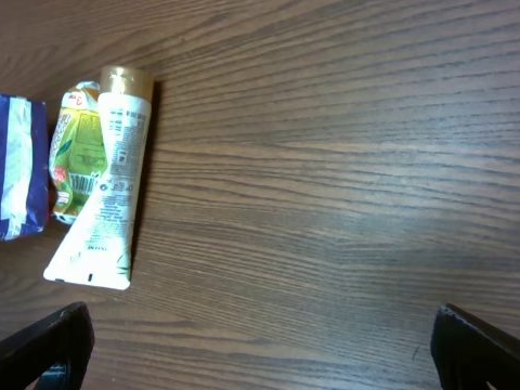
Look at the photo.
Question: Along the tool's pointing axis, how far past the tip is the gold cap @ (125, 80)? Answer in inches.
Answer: 10.0

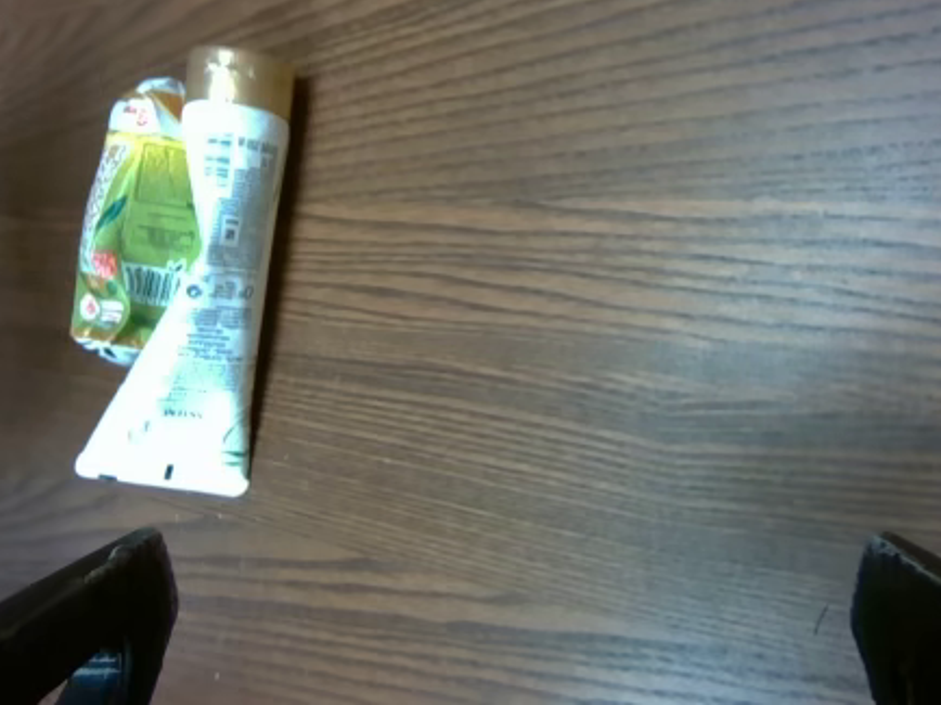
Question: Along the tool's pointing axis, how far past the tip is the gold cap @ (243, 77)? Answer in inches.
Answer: 10.0

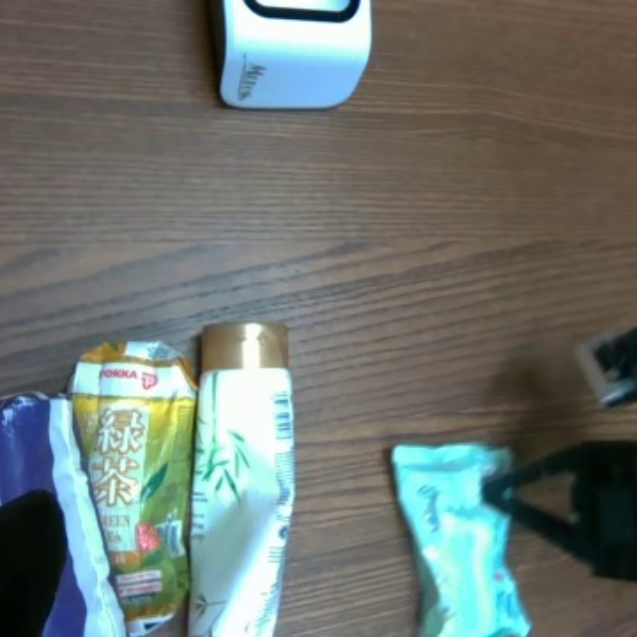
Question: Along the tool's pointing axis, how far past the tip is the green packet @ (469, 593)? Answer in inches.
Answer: 6.7

